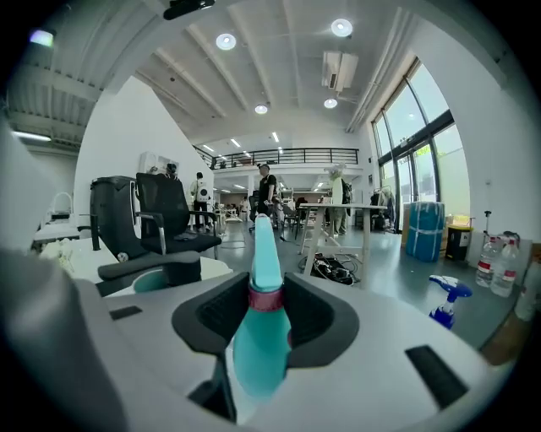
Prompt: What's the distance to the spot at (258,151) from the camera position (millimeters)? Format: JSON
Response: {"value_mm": 6076}

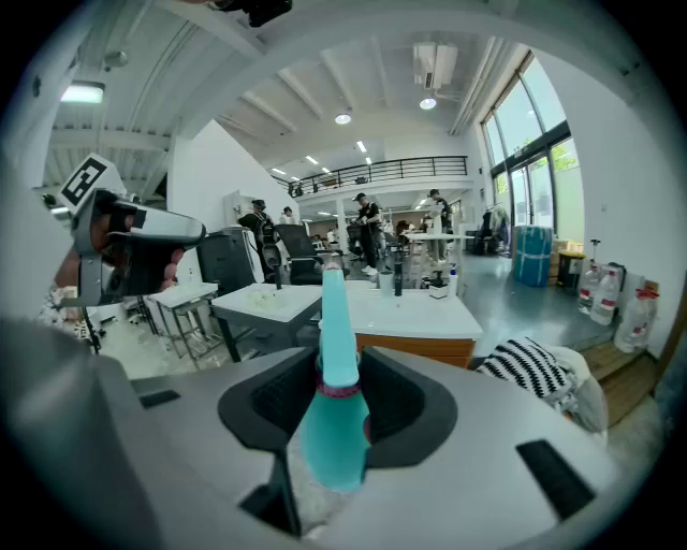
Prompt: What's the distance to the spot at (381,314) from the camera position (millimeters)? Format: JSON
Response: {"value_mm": 696}

